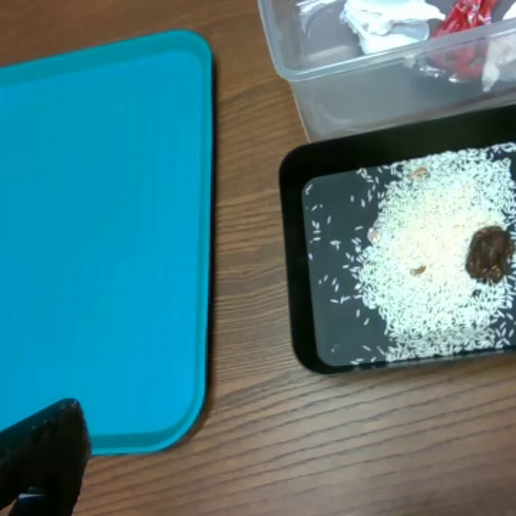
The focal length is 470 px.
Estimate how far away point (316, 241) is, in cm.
39.9
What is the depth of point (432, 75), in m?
0.37
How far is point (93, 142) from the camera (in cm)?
48.2
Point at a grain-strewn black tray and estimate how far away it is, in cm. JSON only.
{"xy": [341, 341], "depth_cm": 36.8}
